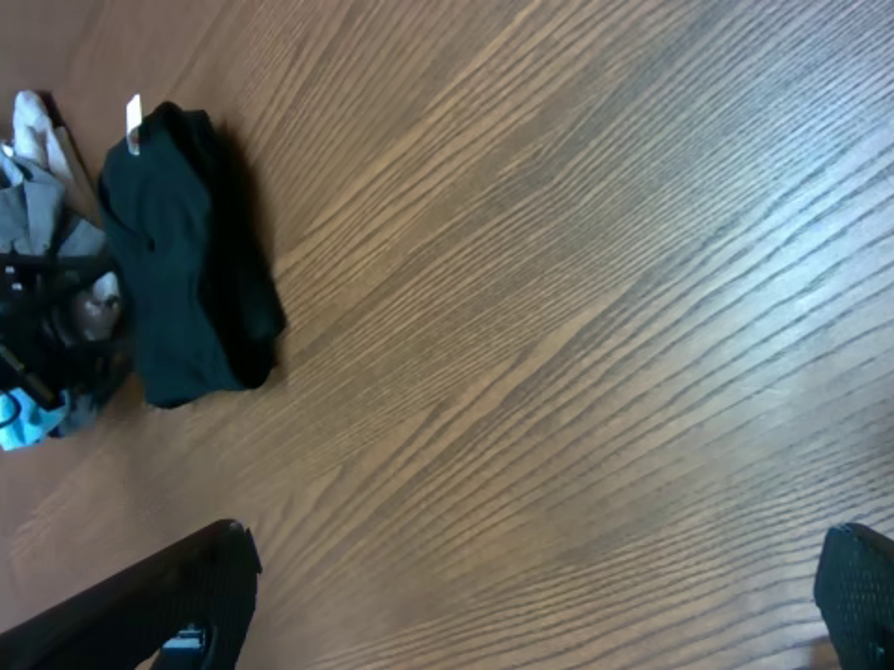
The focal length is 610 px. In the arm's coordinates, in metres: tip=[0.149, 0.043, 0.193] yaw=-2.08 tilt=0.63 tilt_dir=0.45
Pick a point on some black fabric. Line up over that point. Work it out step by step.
Black fabric: pixel (203, 306)
Where the gripper would land: (775, 380)
Error right in the picture: about -0.403 m
Error up in the picture: about 0.025 m
Picture right, in the arm's axes = (cos(yaw), sin(yaw)) = (cos(-2.08), sin(-2.08)) = (-0.487, -0.873)
Picture up, in the arm's axes = (-sin(yaw), cos(yaw)) = (0.873, -0.487)
Move = error right * picture right + error up * picture up = -0.403 * (-0.487, -0.873) + 0.025 * (0.873, -0.487) = (0.218, 0.340) m
New position = tip + move = (0.149, 0.043) + (0.218, 0.340) = (0.367, 0.383) m
Distance to move = sqrt(0.218^2 + 0.340^2) = 0.404 m
Lined up already (within 0.02 m)? 0.404 >= 0.02, so no
